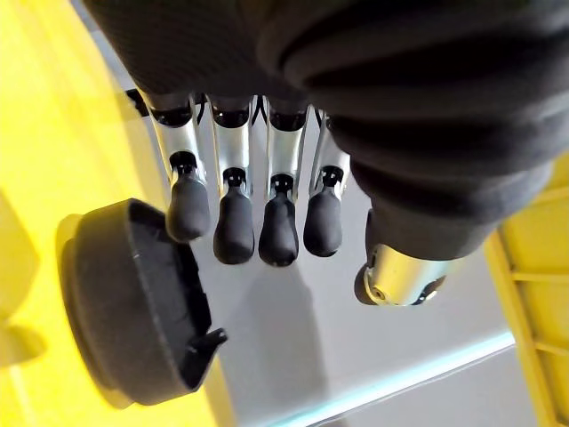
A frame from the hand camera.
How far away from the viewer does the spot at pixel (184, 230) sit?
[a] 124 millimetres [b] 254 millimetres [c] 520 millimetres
[a]
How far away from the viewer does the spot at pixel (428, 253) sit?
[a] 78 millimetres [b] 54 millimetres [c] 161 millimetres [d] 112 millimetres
[a]
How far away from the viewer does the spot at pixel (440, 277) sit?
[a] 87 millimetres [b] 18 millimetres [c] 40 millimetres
[a]
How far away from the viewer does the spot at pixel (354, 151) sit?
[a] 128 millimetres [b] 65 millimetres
[b]
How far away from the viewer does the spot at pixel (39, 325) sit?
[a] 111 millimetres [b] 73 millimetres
[a]
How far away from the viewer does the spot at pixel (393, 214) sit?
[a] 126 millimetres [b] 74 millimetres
[b]
